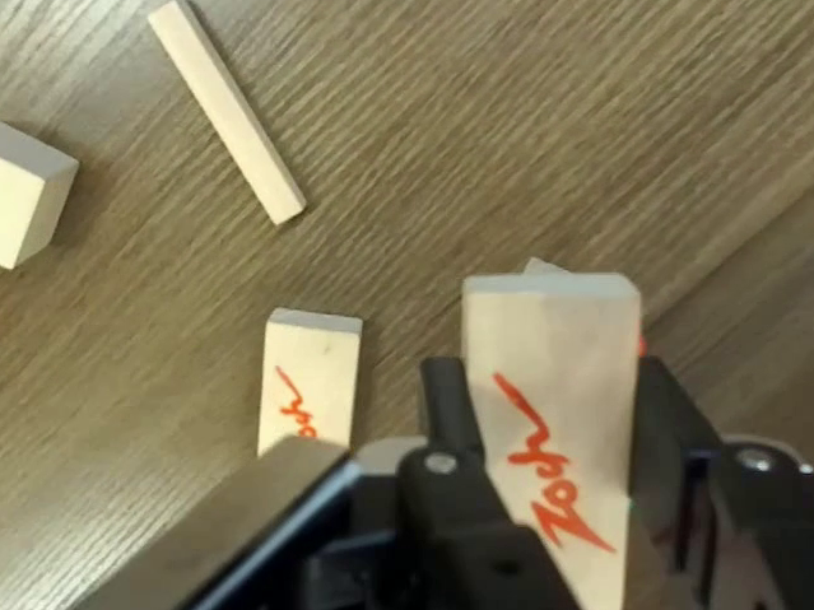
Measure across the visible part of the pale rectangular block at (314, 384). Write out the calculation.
Physical span ≈ 2.9 cm
Edges: (262, 379), (355, 388)
Apparent span = √((355 − 262)² + (388 − 379)²) = 93 px
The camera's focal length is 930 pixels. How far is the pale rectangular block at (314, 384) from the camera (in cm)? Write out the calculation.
Distance from the camera = focal length × physical span ÷ apparent span = 930 × 2.9 ÷ 93 = 29.0 cm
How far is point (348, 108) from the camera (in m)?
0.275
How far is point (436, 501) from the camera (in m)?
0.117
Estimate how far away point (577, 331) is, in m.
0.165
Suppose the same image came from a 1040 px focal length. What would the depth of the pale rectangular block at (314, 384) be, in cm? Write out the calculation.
Distance from the camera = focal length × physical span ÷ apparent span = 1040 × 2.9 ÷ 93 = 32.4 cm
